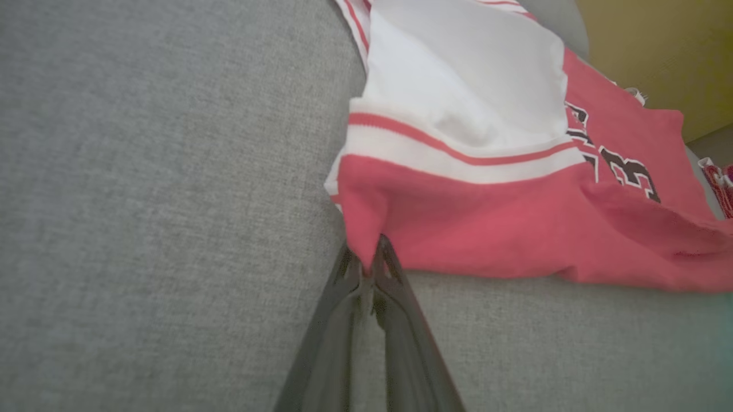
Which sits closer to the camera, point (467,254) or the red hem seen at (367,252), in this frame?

the red hem seen at (367,252)

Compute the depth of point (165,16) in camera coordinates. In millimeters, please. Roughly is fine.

~108 mm

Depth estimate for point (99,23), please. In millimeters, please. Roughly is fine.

~96 mm

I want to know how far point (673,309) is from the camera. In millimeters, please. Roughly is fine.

~189 mm

